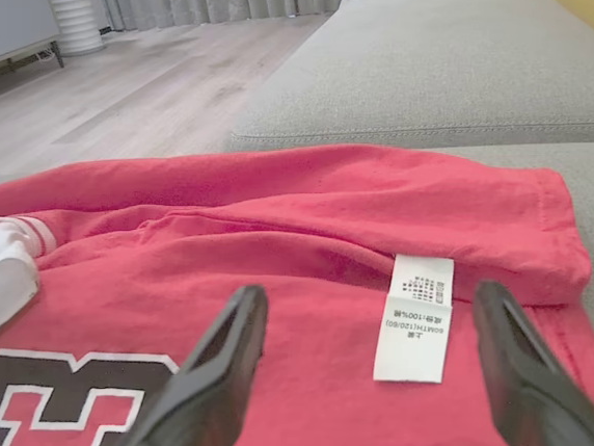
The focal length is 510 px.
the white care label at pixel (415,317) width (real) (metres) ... 0.025
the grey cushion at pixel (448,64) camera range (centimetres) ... 64.2
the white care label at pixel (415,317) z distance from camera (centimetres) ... 19.2
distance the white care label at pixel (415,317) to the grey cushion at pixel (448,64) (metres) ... 0.529
